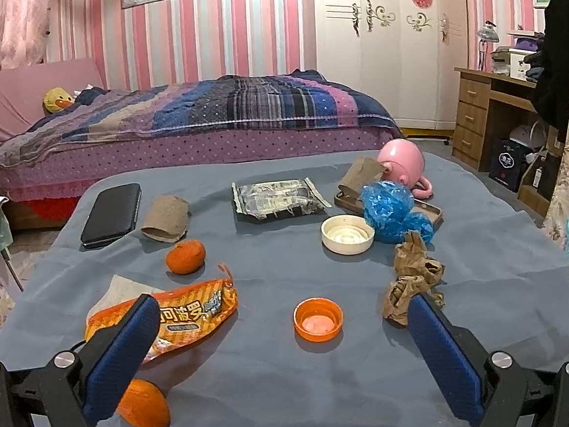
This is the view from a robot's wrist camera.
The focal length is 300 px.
1. Which sits closer to the camera, the orange wrapper or the phone, in this frame?
[A] the phone
[B] the orange wrapper
B
2. 8 centimeters of clearance, enough for the orange lid?
[A] No
[B] Yes
B
3. How far apart are the bench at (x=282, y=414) and the phone at (x=110, y=213) in real space, point to point?
[A] 66.8 centimeters
[B] 35.8 centimeters
B
4. What depth would a depth sensor at the camera report for the orange lid?
[A] 13.0 centimeters
[B] 24.6 centimeters
B
